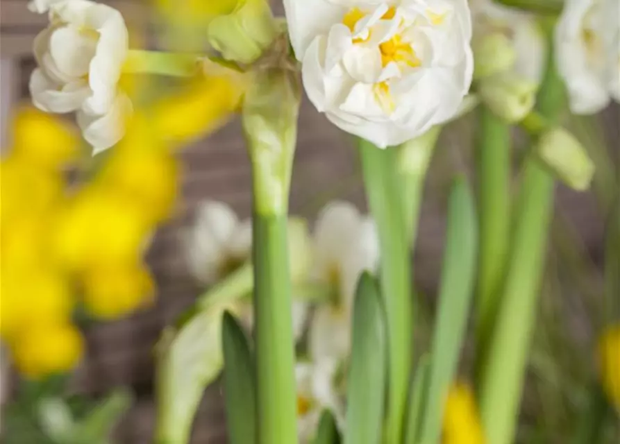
Question: Checking: how far is point x=409, y=12 from my camera right now?
(1) 9.7 centimeters (2) 20.4 centimeters (3) 14.0 centimeters (4) 29.6 centimeters
Answer: 2

Question: Please tell me whether the white daffodil flower @ x=340, y=275 or point x=566, y=21 is farther from the camera.
(1) the white daffodil flower @ x=340, y=275 (2) point x=566, y=21
Answer: 1

Question: Please determine whether point x=94, y=202 is closer to the camera than the white petal @ x=334, y=234.
(1) No (2) Yes
Answer: 1

Question: What's the camera depth reading for point x=205, y=267?
(1) 19.2 centimeters (2) 29.3 centimeters
Answer: 2

Question: how far is the white daffodil flower @ x=340, y=275 from point x=94, y=202 in real life
(1) 6.1 centimeters (2) 4.1 centimeters (3) 9.1 centimeters (4) 2.7 centimeters
Answer: 3

